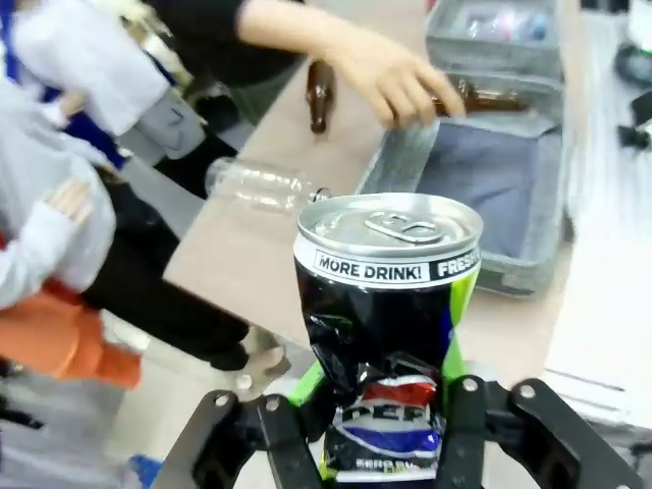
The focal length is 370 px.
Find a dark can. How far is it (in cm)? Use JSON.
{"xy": [388, 262], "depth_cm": 9.5}
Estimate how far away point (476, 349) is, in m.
0.367
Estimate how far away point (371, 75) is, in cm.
38.0
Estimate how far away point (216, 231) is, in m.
0.602
